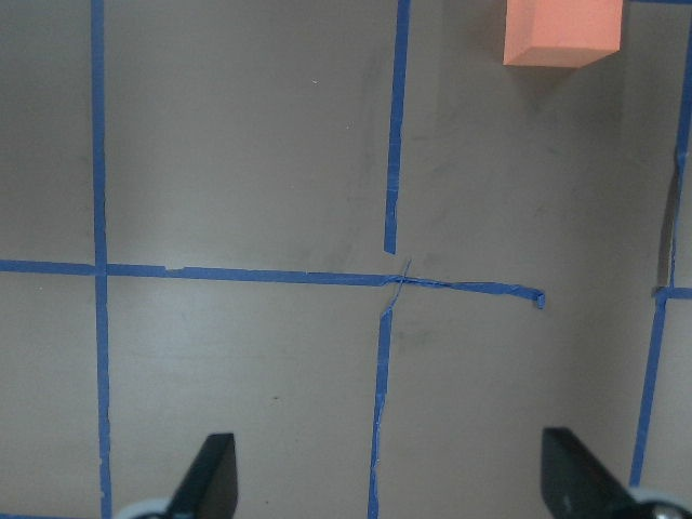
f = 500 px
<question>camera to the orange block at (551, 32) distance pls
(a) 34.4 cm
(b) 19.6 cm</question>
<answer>a</answer>
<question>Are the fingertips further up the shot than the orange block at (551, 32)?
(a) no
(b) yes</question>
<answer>a</answer>
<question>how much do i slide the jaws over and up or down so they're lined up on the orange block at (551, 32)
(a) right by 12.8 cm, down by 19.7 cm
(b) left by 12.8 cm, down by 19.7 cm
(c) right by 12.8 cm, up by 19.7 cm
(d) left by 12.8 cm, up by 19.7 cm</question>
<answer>c</answer>
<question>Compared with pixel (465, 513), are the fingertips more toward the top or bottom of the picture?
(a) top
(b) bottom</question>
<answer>a</answer>
